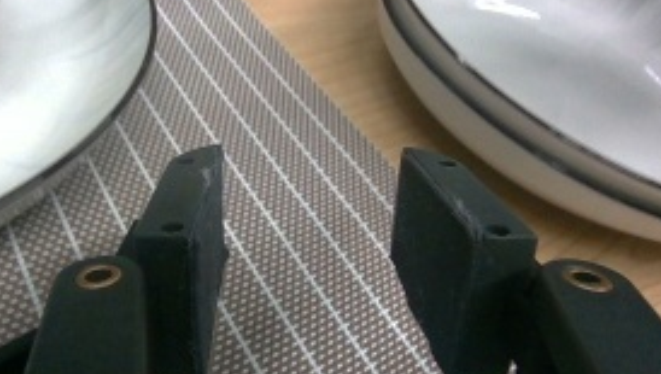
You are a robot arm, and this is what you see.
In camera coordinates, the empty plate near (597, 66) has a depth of 25.4 centimetres.
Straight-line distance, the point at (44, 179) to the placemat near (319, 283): 7.4 centimetres.
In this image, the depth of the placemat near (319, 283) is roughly 14.1 centimetres.
